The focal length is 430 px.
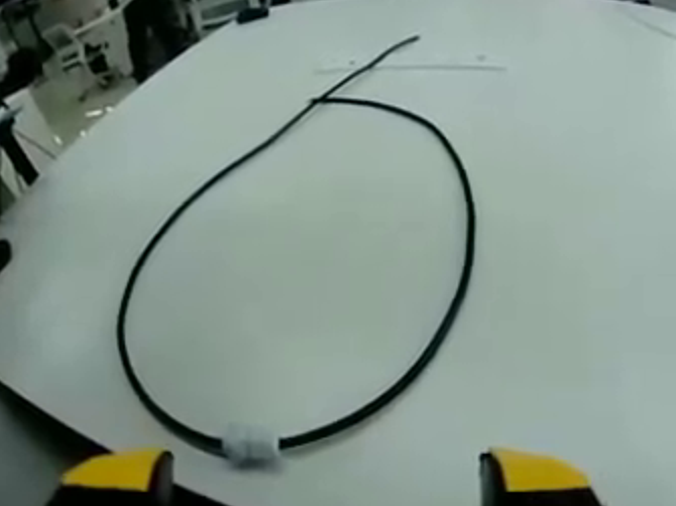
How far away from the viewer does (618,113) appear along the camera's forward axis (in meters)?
0.398

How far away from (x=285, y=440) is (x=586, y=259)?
0.239 metres

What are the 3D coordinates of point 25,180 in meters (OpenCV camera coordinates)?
(-0.639, -0.157, 0.694)

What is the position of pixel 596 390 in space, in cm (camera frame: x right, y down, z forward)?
(15.1, 7.8, 20.6)

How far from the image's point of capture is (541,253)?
28.6 centimetres

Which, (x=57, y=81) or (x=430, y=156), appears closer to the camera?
(x=430, y=156)

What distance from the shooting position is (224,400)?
0.832 feet

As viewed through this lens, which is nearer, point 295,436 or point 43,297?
point 295,436

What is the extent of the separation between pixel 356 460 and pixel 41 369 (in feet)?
0.940

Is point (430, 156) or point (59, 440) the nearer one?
point (59, 440)

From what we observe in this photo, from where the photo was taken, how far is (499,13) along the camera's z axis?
71.9 centimetres

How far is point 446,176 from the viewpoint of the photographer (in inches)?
14.44

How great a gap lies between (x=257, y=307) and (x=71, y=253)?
269mm

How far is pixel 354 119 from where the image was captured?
475 millimetres

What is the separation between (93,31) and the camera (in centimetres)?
360.5

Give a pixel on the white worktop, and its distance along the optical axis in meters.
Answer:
(658, 289), 0.239 meters

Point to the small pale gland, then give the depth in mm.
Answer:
(251, 440), 225 mm

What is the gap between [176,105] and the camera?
65.5 cm

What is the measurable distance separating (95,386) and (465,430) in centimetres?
26.5
